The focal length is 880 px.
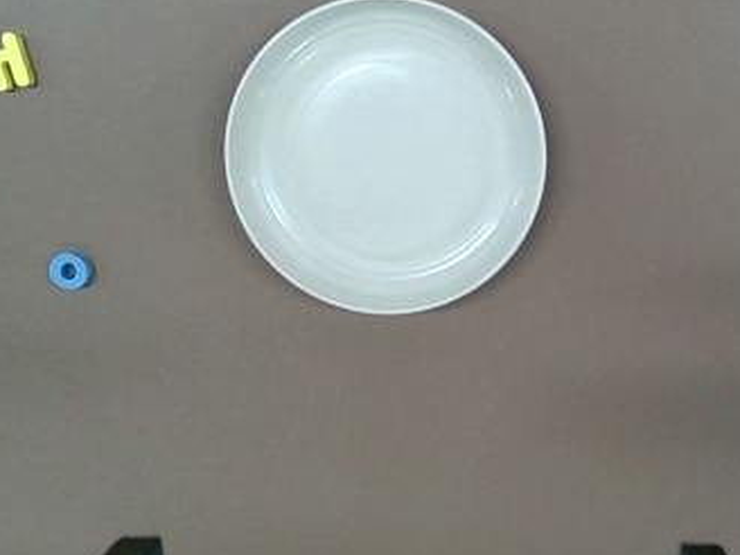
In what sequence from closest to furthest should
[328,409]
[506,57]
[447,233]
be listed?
[506,57] < [447,233] < [328,409]

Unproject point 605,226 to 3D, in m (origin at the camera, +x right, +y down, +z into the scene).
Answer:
(0.155, -0.033, 0.558)

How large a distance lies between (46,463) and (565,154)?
0.420 metres

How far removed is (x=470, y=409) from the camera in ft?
1.968

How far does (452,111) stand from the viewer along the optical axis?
1.797ft

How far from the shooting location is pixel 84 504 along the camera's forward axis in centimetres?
65.4

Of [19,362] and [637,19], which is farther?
[19,362]

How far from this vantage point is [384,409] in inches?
23.93

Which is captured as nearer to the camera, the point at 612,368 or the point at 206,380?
the point at 612,368

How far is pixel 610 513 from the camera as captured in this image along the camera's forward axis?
60.6 centimetres

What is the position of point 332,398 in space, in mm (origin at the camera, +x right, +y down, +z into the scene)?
(-24, 82, 611)

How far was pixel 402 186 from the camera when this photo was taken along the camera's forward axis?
0.563 m

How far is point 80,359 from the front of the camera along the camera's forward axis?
62.7cm

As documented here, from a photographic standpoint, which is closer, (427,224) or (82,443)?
(427,224)

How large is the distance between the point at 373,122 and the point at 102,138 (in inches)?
6.94

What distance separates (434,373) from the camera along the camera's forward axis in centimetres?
59.7

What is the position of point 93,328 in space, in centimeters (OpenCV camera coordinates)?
(-18.4, 3.4, 62.0)

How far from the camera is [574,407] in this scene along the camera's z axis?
1.936ft

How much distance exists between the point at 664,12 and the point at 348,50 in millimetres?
199

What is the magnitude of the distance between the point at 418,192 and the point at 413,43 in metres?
0.094

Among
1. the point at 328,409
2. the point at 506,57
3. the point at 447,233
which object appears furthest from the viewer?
the point at 328,409

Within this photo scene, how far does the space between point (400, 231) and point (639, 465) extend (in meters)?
0.234

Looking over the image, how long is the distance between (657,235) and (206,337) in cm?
31.0
